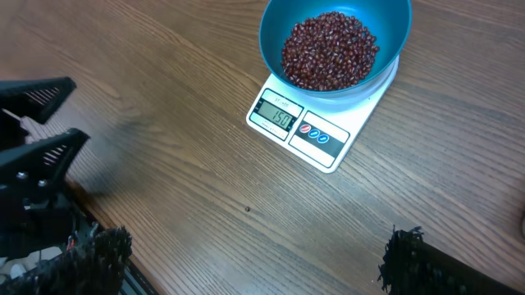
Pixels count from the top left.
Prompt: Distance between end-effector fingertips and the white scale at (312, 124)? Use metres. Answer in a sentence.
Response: The gap from the gripper tips to the white scale is around 0.291 metres.

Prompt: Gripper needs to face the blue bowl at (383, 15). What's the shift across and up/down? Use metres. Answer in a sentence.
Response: To face the blue bowl head-on, the hand should translate 0.149 metres right and 0.083 metres up.

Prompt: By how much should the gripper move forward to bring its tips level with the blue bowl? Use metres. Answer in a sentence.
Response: The axial distance from the jaws to the blue bowl is 0.289 metres.

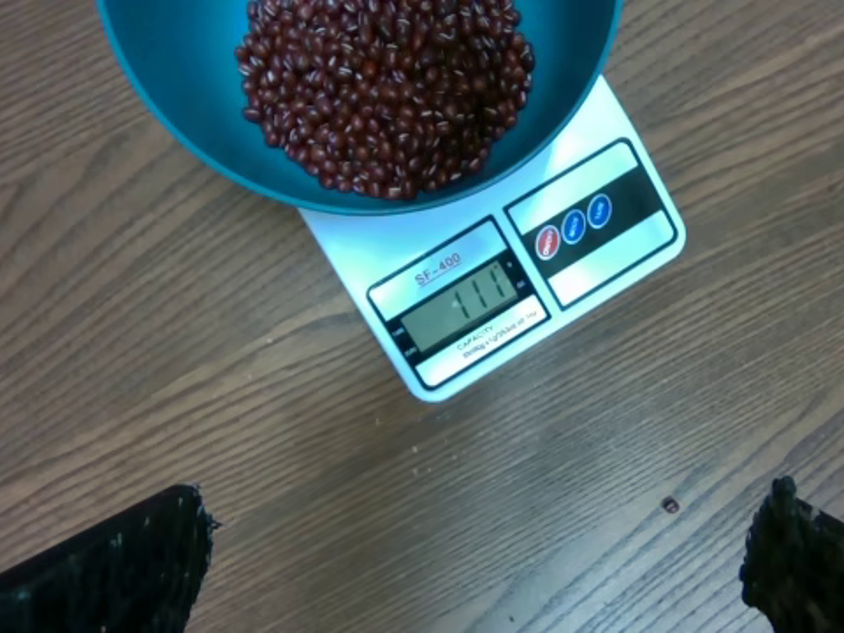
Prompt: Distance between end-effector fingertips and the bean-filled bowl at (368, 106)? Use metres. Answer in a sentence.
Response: The gap from the gripper tips to the bean-filled bowl is around 0.179 metres.

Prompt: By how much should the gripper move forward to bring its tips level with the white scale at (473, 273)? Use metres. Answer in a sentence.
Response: The axial distance from the jaws to the white scale is 0.174 metres.

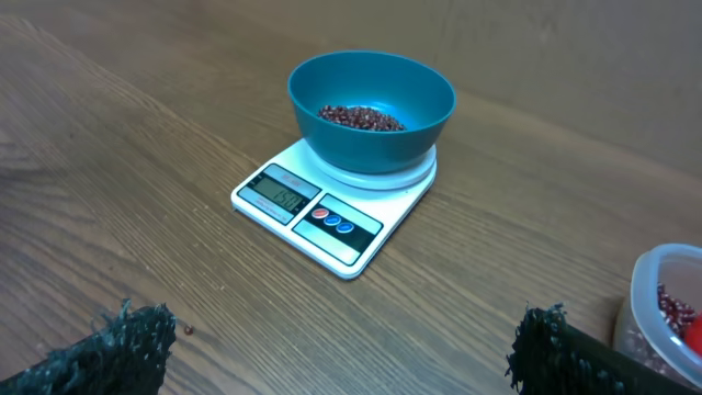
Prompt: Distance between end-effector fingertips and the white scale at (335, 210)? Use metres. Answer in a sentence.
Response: The gap from the gripper tips to the white scale is around 0.248 metres.

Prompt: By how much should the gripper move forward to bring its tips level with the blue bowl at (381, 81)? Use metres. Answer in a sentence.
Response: The axial distance from the jaws to the blue bowl is 0.374 metres.

